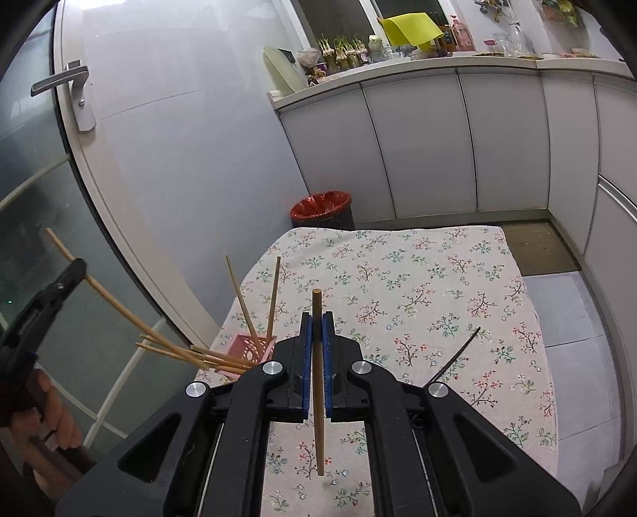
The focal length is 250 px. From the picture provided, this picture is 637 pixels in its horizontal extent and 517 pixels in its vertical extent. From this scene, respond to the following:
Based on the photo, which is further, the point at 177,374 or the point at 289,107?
the point at 289,107

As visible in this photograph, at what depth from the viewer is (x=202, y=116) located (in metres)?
0.612

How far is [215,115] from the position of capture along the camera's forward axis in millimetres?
661

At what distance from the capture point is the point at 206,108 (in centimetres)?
62.3

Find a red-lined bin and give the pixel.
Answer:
(322, 209)

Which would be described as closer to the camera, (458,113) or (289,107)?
(458,113)

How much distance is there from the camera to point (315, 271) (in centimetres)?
58.2

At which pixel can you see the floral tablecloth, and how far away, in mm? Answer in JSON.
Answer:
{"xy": [418, 278], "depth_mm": 450}

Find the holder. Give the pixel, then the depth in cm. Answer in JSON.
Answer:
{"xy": [249, 348], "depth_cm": 36.0}

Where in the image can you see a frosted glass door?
[59, 199]

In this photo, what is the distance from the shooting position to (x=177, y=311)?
1.385 ft

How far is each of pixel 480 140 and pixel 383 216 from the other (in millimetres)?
587

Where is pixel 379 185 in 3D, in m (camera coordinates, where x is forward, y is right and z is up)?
(1.043, 0.270, 0.336)

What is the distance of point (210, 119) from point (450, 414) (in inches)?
34.02

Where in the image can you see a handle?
(59, 82)

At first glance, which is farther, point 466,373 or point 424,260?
point 424,260

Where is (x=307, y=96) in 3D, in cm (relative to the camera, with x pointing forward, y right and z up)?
(86.8, -4.5, 69.1)

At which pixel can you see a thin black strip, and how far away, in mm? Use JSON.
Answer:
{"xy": [457, 356], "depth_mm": 298}

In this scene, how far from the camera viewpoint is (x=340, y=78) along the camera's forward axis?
0.783 meters

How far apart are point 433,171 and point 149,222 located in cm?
102.9

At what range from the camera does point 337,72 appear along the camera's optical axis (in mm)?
1200

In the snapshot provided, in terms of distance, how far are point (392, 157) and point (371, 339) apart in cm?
82.2

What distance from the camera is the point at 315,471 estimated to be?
22.8 centimetres
